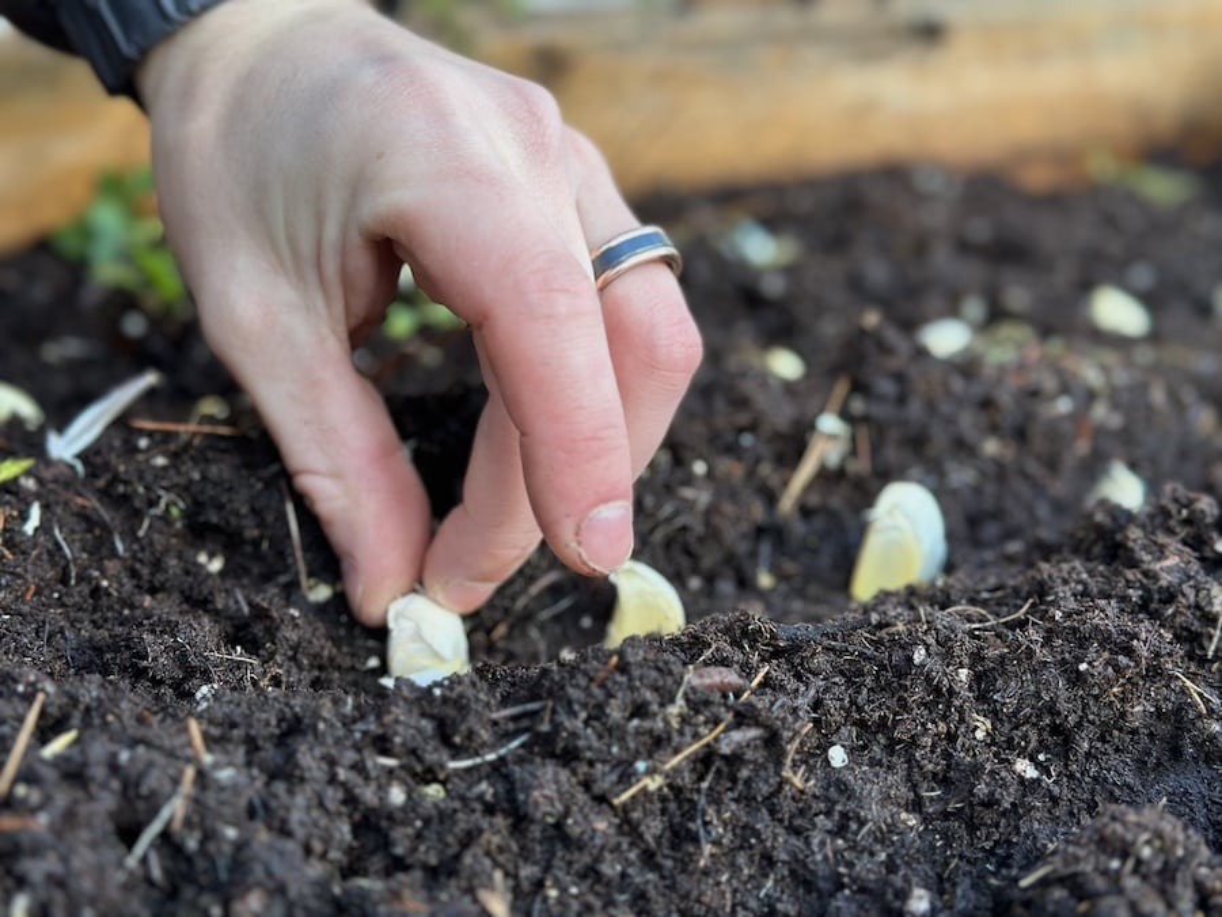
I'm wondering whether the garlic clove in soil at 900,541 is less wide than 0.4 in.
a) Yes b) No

b

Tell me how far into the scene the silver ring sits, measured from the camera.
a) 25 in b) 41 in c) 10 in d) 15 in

d

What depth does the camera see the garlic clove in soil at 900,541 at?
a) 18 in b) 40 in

a

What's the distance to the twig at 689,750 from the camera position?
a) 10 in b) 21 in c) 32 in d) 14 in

d

